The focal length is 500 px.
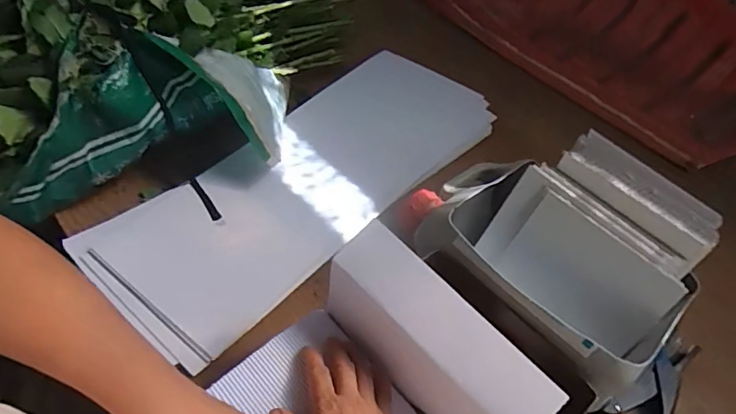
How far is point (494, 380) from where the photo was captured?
0.38 m

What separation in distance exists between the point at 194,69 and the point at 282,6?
232 mm

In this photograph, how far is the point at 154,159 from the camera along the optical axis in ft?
2.32

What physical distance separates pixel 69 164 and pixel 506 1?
36.18 inches

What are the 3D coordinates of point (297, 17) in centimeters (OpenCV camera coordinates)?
(-11.7, -31.5, 83.2)

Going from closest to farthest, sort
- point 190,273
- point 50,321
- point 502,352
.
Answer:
point 50,321 → point 502,352 → point 190,273

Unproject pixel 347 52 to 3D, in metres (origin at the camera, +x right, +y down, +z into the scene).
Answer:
(-0.038, -0.279, 0.905)

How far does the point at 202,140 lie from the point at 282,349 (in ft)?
1.20

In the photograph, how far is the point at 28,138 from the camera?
55.0 cm

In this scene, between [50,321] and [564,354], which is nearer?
[50,321]

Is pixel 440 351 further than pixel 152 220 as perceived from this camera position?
No

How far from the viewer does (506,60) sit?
949mm

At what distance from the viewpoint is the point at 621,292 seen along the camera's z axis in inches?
19.64

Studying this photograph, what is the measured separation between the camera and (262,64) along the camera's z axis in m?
0.76

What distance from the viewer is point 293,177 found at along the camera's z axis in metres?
0.71

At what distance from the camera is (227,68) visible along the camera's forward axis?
689 millimetres

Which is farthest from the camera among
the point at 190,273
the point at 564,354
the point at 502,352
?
the point at 190,273

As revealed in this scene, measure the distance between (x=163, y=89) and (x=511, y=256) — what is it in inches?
19.75

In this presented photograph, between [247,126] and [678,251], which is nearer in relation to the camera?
[678,251]

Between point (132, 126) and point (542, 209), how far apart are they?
1.633 feet

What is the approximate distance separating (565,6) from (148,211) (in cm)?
91.1

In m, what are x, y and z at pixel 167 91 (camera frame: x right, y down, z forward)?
(-0.274, -0.158, 0.685)

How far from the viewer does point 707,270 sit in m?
0.62
